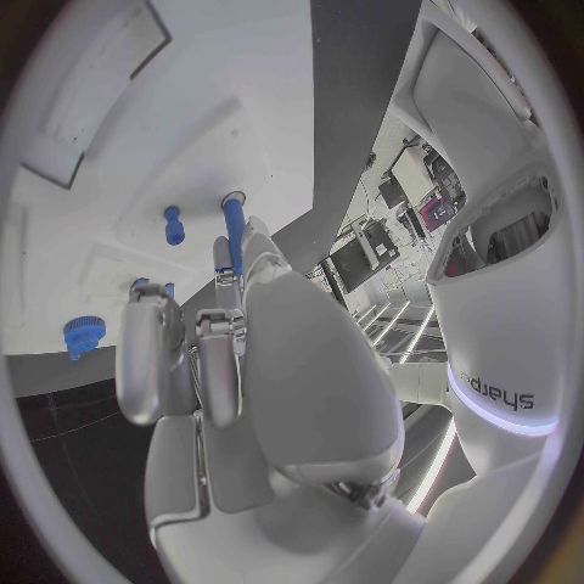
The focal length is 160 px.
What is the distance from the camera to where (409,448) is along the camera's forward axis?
194.7 centimetres

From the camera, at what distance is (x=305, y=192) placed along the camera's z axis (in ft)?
0.618

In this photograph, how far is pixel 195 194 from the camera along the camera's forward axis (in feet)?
0.329

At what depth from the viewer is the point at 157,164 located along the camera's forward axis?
6.6 cm

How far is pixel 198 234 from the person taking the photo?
138 mm

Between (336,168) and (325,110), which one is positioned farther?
(336,168)

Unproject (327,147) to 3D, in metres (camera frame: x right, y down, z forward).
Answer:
(0.042, -0.117, 0.139)

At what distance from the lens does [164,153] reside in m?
0.064

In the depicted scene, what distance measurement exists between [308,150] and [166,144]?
0.383ft

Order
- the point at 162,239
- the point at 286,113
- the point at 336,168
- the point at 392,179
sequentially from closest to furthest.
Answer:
the point at 286,113
the point at 162,239
the point at 336,168
the point at 392,179

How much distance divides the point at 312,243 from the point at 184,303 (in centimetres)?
29.1

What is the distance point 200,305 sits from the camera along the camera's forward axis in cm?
31.2

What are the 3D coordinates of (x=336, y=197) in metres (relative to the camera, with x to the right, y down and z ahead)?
(0.081, -0.122, 0.243)

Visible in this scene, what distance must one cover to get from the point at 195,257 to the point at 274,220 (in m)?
0.103

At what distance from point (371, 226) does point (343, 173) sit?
1.374 m

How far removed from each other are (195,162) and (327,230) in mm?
319

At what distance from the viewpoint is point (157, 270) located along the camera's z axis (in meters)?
0.139

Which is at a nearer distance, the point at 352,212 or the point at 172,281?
the point at 172,281

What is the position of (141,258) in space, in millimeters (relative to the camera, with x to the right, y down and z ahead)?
(-129, -24, 111)

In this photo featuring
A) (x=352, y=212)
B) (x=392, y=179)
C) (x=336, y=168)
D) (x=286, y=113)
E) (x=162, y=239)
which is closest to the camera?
(x=286, y=113)

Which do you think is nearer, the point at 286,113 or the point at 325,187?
the point at 286,113

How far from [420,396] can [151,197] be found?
22.23 inches

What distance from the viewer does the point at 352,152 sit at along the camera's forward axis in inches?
6.34
